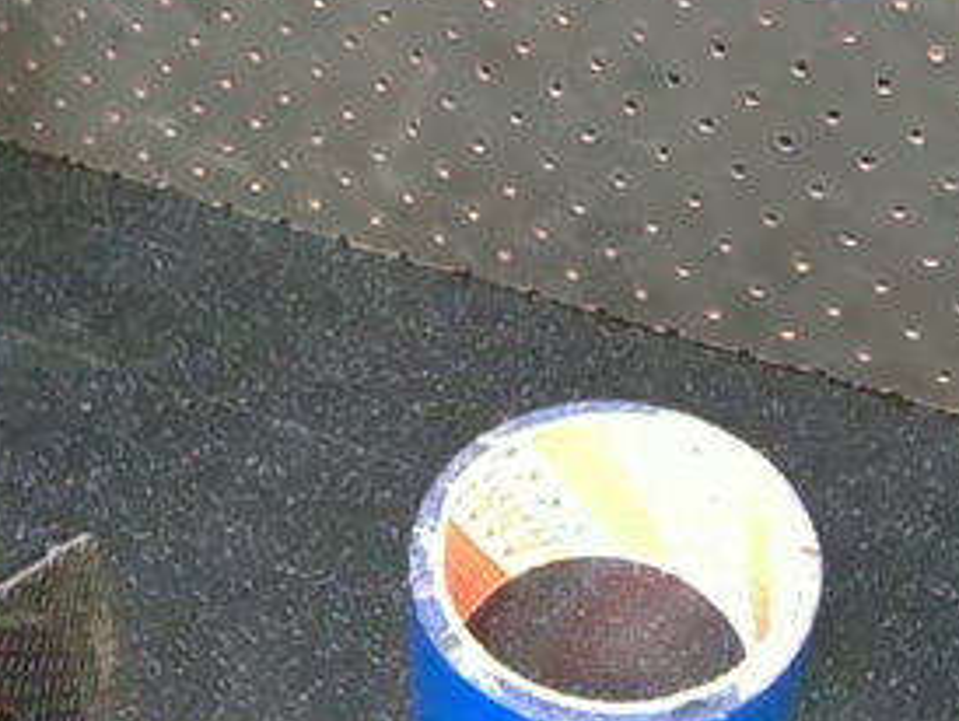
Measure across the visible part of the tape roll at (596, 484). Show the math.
Real size: about 8.2 cm
Opposite edges: (414, 609), (817, 609)
Size in pixels = 817 - 414 = 403 px
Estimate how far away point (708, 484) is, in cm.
28.6
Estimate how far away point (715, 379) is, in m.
0.383
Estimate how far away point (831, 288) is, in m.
0.377
